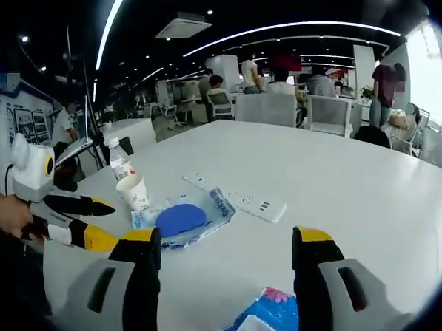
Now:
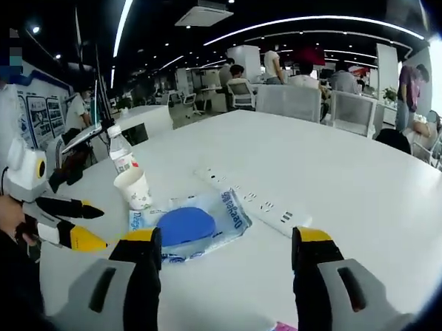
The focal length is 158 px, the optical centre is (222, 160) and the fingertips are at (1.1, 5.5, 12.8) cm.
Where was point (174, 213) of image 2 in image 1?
[170, 210]
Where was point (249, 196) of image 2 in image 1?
[232, 192]
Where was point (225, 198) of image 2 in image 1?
[212, 194]
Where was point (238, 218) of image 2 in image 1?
[224, 208]
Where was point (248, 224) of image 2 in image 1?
[233, 212]
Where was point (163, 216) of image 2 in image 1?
[161, 213]
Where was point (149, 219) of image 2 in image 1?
[149, 217]
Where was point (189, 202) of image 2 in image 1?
[182, 200]
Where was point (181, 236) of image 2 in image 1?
[179, 228]
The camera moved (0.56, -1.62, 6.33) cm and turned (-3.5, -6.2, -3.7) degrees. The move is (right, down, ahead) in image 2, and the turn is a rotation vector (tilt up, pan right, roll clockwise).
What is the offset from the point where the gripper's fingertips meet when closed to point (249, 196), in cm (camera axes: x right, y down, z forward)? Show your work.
In image 1: (232, 192)
Lens distortion: too large to triangulate
Estimated depth: about 31.3 cm
Right of the camera: about 5.6 cm
Down from the camera: about 7.3 cm
From the fingertips = (right, down, depth) - fingertips = (5.6, 7.3, 31.3) - (1.1, 5.5, 12.8) = (4.5, 1.8, 18.5) cm
Between the fingers? no
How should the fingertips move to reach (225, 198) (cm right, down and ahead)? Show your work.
In image 1: (212, 194)
Lens distortion: small
Corrected for the turn = (212, 194) rotated by (3.5, 6.2, 3.7) degrees = (227, 184)
Disparity in y = 184 - 198 = -14 px
Pixels from centre = 184 - 160 = 24 px
Depth = (focal length * move down - pixels from centre * move ahead) / disparity = (158 * (-1.62) - 24 * 6.33) / (-14) = (-255.96 - 151.92) / (-14) = -407.88 / (-14) = 29.1 cm
Right of the camera: about 0.5 cm
Down from the camera: about 7.2 cm
From the fingertips = (right, down, depth) - fingertips = (0.5, 7.2, 29.1) - (1.1, 5.5, 12.8) = (-0.6, 1.7, 16.3) cm
Between the fingers? no
